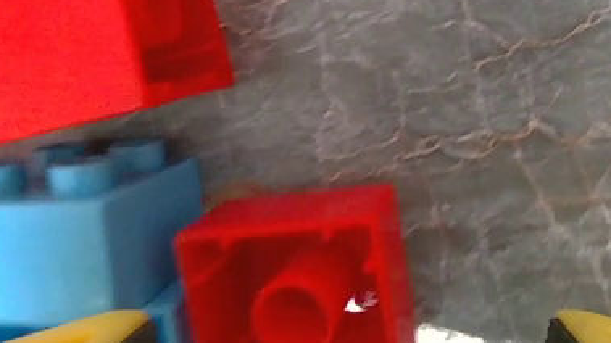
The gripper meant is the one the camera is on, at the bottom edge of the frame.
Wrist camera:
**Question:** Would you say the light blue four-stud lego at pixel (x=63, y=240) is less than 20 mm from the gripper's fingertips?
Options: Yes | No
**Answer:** No

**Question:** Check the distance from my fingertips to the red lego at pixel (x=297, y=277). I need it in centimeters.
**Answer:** 1.2 cm

